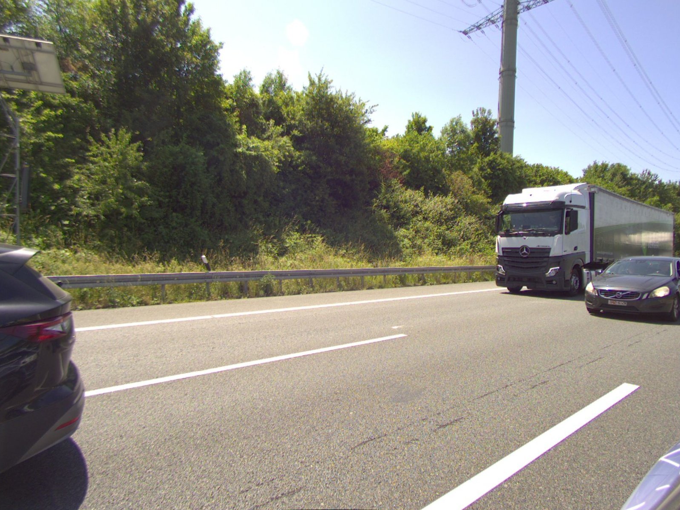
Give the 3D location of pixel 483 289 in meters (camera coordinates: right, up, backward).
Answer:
(5.56, -1.30, -16.50)

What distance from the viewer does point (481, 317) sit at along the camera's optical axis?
31.3 feet

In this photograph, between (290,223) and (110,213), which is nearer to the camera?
(110,213)

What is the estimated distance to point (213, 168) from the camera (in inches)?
782

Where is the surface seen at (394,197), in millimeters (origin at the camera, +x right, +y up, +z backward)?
(3564, 3664, -27820)

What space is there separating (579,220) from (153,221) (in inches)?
607

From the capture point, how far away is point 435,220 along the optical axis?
29.2m

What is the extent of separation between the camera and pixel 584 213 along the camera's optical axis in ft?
49.6

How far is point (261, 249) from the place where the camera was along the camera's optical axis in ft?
60.3

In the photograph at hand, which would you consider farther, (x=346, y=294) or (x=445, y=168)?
(x=445, y=168)

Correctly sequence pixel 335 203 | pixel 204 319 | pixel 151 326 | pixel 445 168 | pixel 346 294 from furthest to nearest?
pixel 445 168 → pixel 335 203 → pixel 346 294 → pixel 204 319 → pixel 151 326

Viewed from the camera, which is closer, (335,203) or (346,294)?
(346,294)

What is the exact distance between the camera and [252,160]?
67.7ft

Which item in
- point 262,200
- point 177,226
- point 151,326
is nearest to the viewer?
point 151,326

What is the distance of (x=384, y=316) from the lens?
9523 millimetres

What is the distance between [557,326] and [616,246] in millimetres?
11433

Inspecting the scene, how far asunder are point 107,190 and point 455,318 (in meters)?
12.5

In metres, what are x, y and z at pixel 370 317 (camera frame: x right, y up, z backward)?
(0.67, -1.33, -9.32)

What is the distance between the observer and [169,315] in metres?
9.21

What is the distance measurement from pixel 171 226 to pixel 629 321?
48.9 ft

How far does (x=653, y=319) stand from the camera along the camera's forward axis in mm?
9484

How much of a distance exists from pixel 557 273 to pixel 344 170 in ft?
50.8

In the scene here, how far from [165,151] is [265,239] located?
554 centimetres
